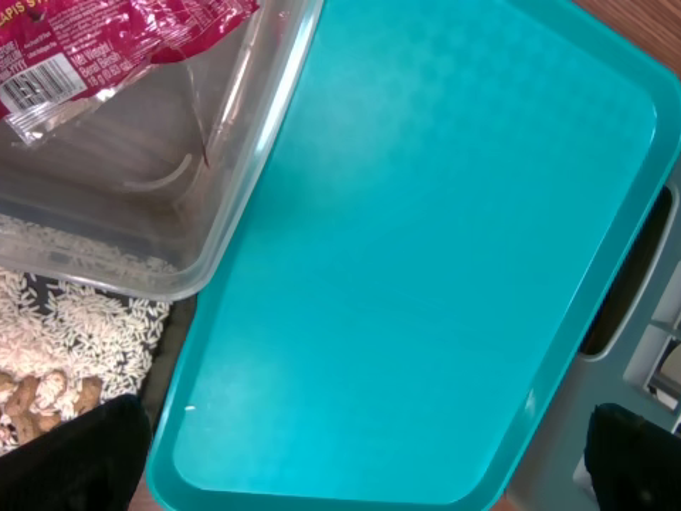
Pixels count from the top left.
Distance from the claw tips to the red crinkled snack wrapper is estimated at 8.4 inches.
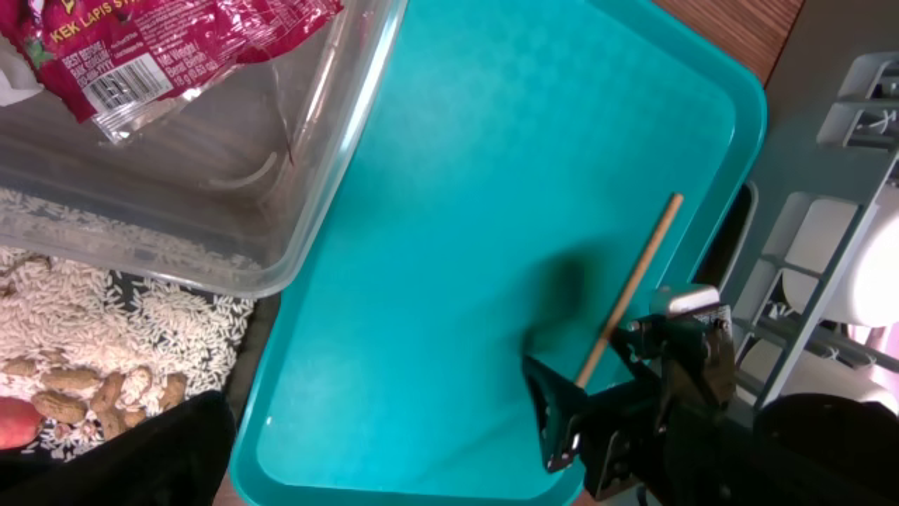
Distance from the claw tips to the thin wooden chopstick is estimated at 12.8 inches.
